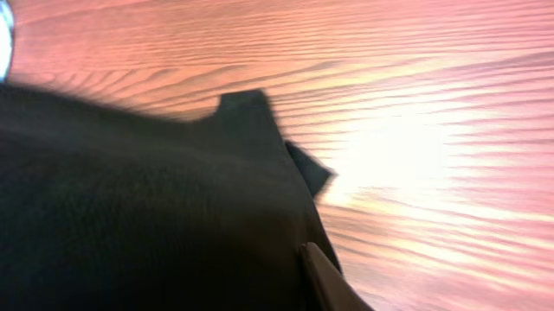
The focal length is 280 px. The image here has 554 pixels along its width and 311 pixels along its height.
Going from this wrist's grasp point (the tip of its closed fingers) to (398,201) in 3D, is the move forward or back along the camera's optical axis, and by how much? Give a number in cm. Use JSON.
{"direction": "forward", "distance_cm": 12.3}

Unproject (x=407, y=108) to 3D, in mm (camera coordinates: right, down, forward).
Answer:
(107, -37, 226)

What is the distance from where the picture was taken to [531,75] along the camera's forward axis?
203 millimetres

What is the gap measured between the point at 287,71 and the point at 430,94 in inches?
4.83

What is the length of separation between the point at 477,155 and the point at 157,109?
0.979 feet

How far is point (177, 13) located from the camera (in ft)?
1.04

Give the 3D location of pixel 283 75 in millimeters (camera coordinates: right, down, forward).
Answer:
(8, -74, 264)

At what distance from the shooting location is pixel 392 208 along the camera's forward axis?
218mm

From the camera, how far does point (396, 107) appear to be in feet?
0.75

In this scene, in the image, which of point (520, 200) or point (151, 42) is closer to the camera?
point (520, 200)

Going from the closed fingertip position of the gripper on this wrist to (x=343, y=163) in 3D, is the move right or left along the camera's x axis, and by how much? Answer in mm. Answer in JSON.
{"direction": "right", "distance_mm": 57}

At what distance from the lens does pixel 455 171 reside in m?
0.21

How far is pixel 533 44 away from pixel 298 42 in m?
0.18

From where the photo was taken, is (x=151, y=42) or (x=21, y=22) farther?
(x=21, y=22)

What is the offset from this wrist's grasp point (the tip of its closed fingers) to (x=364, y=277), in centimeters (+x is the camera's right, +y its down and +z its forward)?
(7.0, 6.1, 12.2)

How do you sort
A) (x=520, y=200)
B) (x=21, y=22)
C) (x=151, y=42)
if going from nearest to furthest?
(x=520, y=200) → (x=151, y=42) → (x=21, y=22)

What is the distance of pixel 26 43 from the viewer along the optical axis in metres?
0.40

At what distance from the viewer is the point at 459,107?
0.702 ft

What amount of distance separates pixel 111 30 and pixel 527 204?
450 millimetres

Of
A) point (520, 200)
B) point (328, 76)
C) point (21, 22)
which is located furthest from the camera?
point (21, 22)

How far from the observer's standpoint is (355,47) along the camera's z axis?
0.809ft

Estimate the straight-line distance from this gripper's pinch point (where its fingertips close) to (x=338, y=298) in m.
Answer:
0.04

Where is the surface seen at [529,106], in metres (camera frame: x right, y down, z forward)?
(0.183, -0.034, 0.200)

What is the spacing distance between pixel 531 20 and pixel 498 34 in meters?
0.02

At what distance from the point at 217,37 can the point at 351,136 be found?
0.17 meters

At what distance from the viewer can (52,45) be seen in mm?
377

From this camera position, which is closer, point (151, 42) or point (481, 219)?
point (481, 219)
